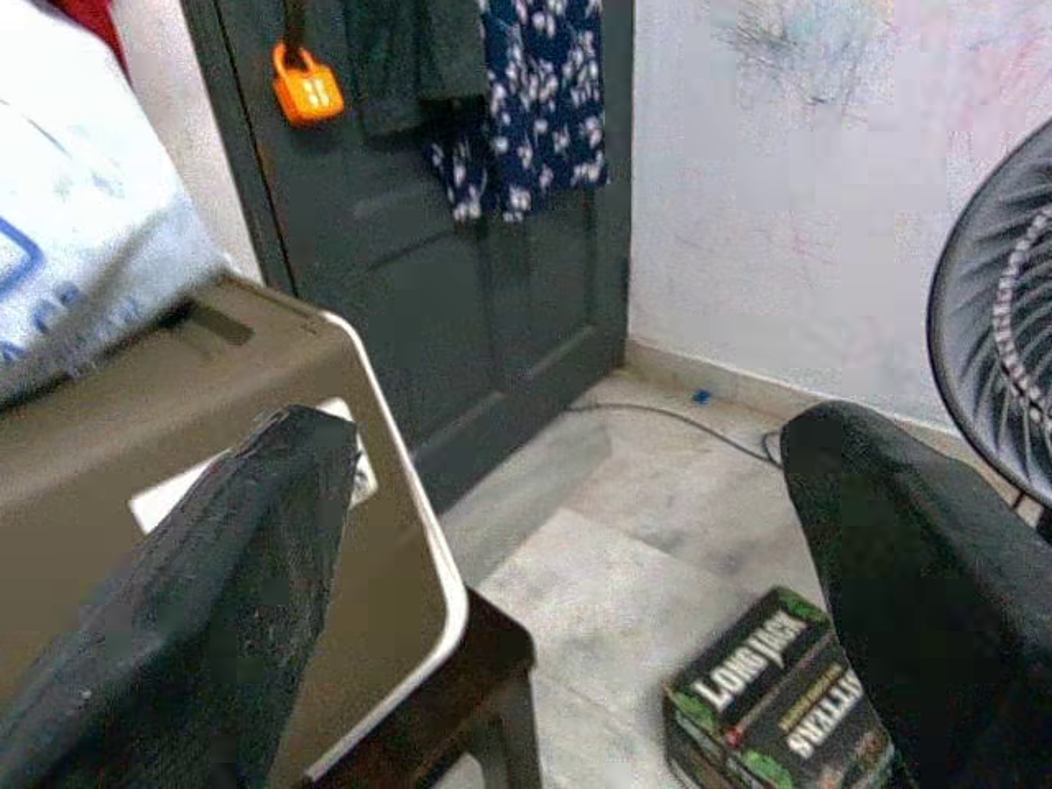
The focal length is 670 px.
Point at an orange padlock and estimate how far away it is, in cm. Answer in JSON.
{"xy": [308, 91], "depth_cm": 70.8}
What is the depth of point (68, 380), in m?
0.32
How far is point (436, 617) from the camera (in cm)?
35.8
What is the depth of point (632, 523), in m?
1.11
